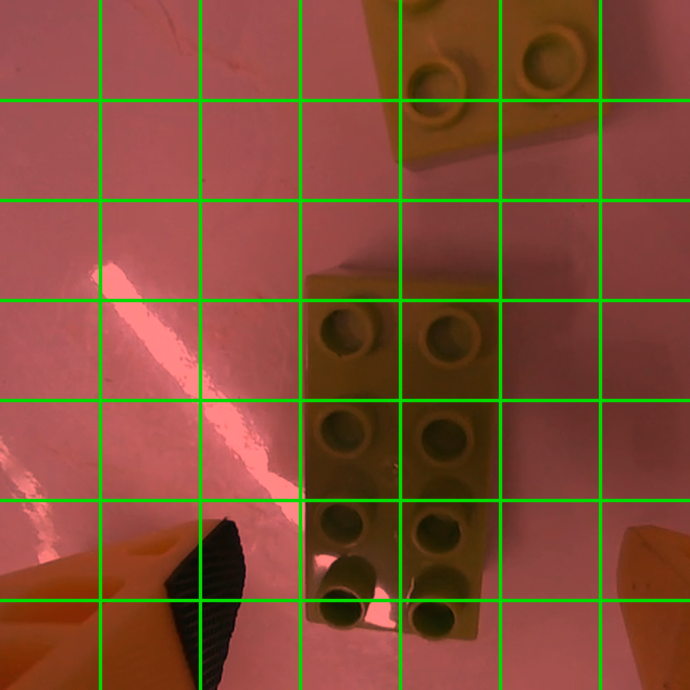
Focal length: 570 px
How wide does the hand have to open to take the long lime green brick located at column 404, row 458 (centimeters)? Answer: 3.1 centimetres
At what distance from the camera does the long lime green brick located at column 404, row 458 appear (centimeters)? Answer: 9.4 centimetres
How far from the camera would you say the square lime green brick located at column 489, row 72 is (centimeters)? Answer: 8.0 centimetres
